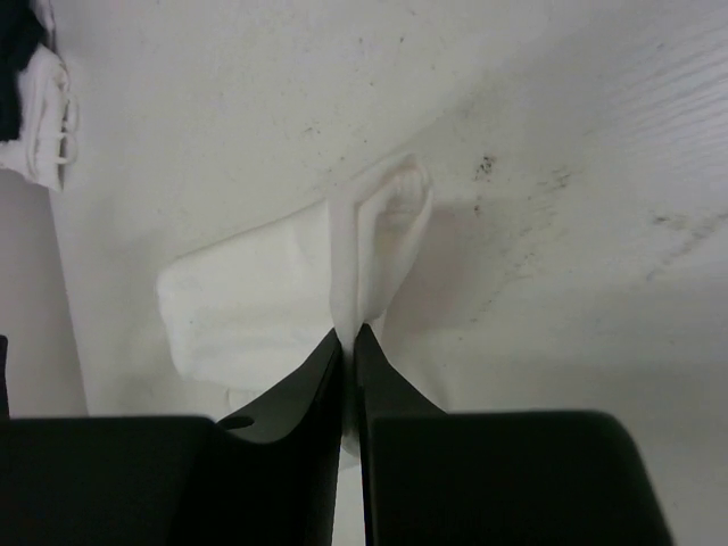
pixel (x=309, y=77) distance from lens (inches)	10.0
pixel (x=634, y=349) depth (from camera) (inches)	6.2
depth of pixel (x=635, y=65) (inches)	5.8
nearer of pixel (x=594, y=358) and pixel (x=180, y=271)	pixel (x=594, y=358)
